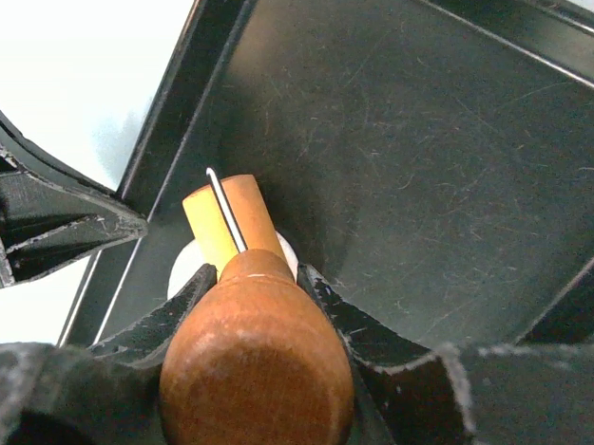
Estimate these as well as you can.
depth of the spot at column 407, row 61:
20.1cm
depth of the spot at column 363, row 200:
22.0cm
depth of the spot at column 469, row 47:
19.4cm
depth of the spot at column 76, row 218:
20.9cm
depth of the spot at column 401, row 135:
20.9cm
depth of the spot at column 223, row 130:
23.1cm
